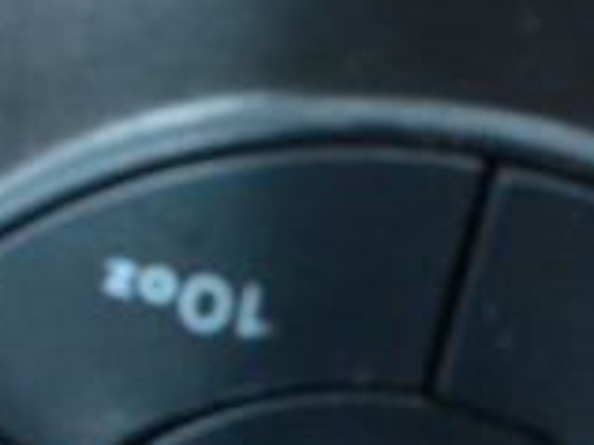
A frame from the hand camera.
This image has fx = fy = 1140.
Find the real distance, not the image one, between the spot at pixel 480,155 and the spot at pixel 84,439. Roughly is fine.
26 mm

Tell me how far into the scene the spot at pixel 453,278 sits, measured from the camera. Roughly is fine.
57 mm

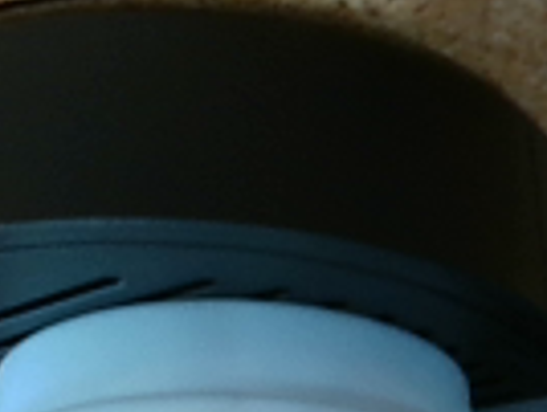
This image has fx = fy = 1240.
Find the real distance, not the image one, between the spot at pixel 304,242 and the spot at pixel 100,246. Roughly is fine.
22 mm

Tell me how far into the scene the spot at pixel 34,307 sits, measured from the camera. Roughly is fine.
146 mm

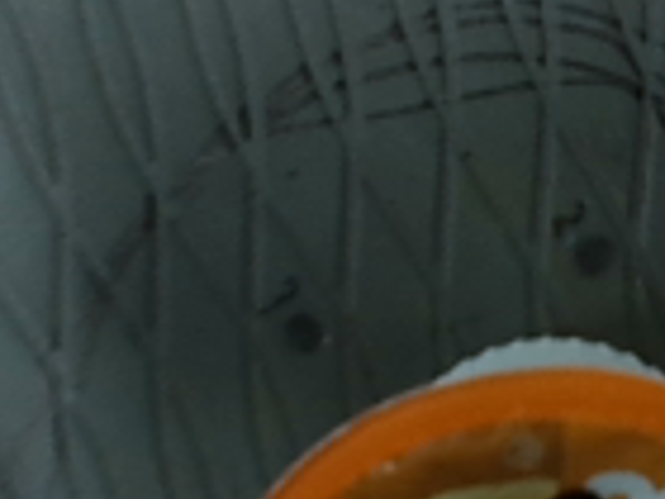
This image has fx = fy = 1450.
Find the real distance, not the image one, between the spot at pixel 539,154 and the spot at pixel 458,244. Roughly is fine.
12 mm

Tell me how far into the scene the spot at pixel 320,49 sits, measured from the camera. Roughly is fine.
143 mm

